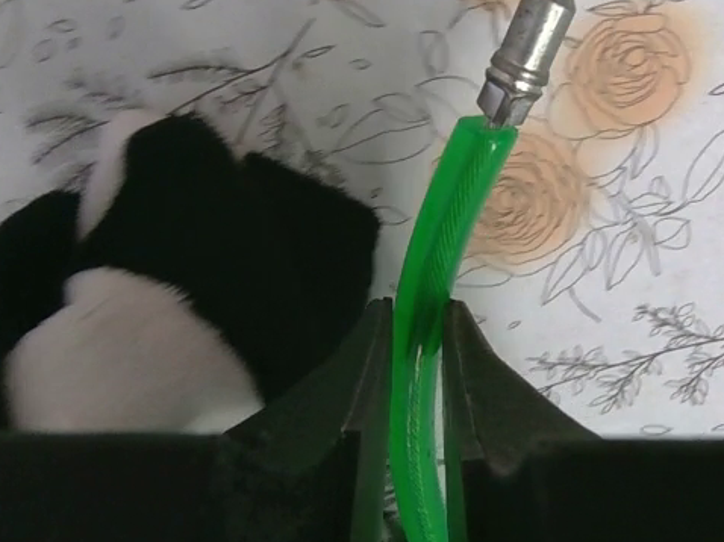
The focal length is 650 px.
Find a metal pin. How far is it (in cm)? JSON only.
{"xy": [517, 77], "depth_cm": 12.6}
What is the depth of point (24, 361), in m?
0.118
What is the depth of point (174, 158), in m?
0.138
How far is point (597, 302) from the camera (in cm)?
17.2
